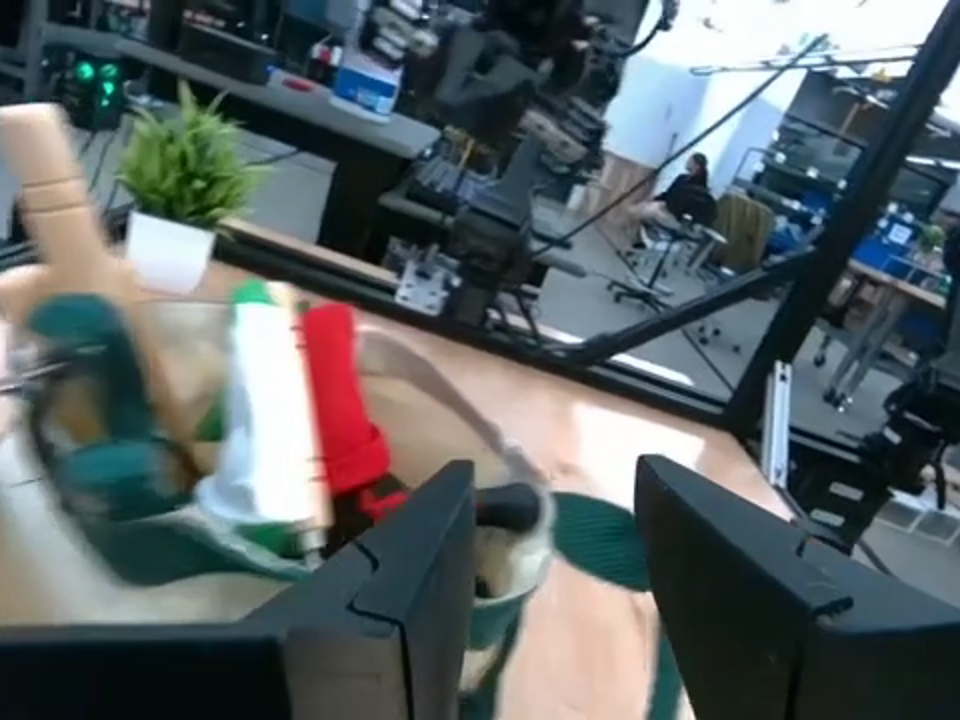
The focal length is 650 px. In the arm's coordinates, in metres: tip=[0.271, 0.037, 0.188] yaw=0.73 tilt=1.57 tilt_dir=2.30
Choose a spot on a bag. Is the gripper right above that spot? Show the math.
Bag: at (49, 563)
Going straight down, the gripper lands: below the image
Offset right in the image ≈ -0.101 m
Offset up in the image ≈ 0.042 m
Image right, in the arm's axes = (cos(yaw), sin(yaw)) = (cos(0.73), sin(0.73)) = (0.745, 0.667)
Image up, in the arm's axes = (-sin(yaw), cos(yaw)) = (-0.667, 0.745)
Move = offset right * image right + offset up * image up = -0.101 * (0.745, 0.667) + 0.042 * (-0.667, 0.745) = (-0.103, -0.036) m
Goal = tip + move = (0.271, 0.037) + (-0.103, -0.036) = (0.168, 0.001) m
Distance to move = sqrt((-0.103)^2 + (-0.036)^2) = 0.109 m
Lined up (within 0.02 m)? 0.109 >= 0.02, so no
